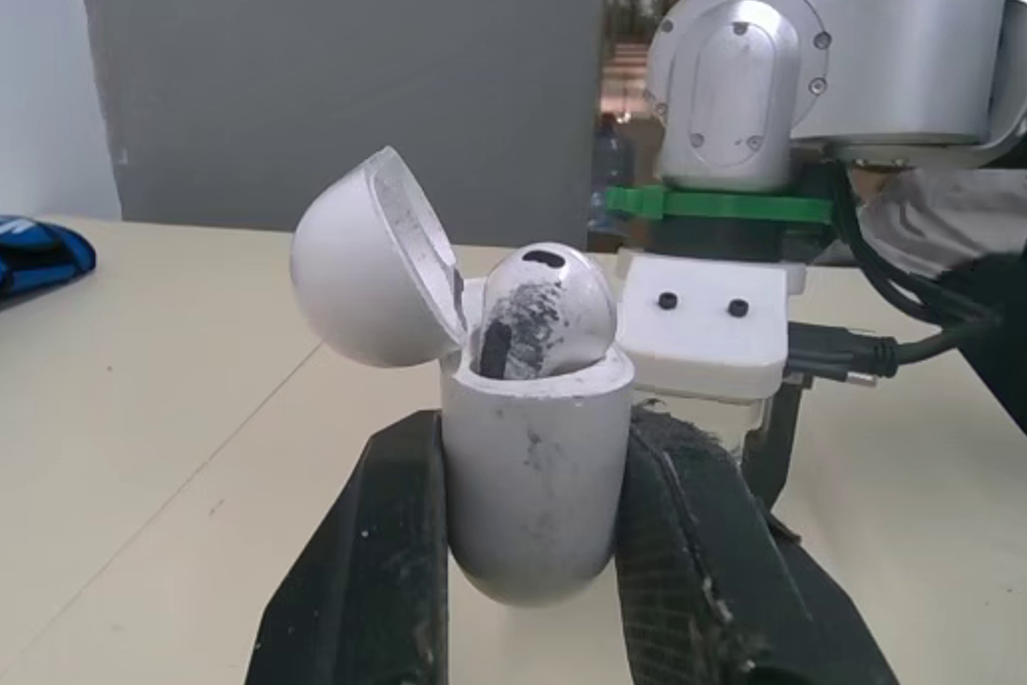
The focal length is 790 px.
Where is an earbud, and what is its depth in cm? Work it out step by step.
Pixel: (550, 317)
Opposite edges: (484, 311), (616, 311)
Apparent size = 616 − 484 = 132 px
True size ≈ 1.3 cm
Depth = focal length × true size / apparent size = 790 × 1.3 / 132 = 7.8 cm
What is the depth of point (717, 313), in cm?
20.7
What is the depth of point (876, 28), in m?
0.211
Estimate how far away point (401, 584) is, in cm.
6.5
